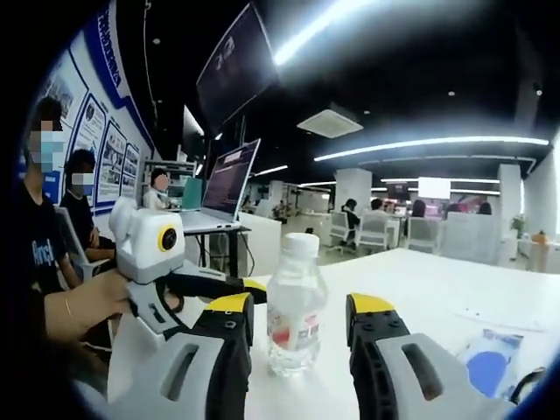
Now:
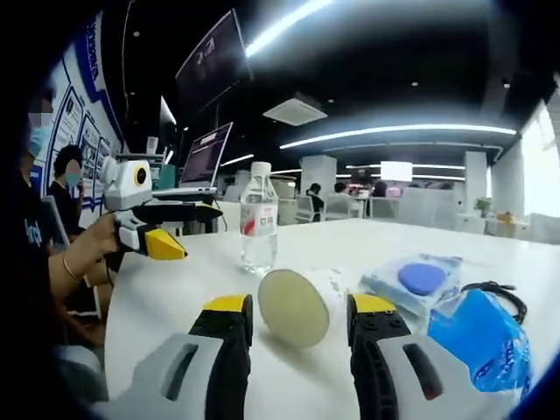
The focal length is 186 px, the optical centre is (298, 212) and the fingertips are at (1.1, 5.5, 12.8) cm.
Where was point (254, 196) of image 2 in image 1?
[291, 288]
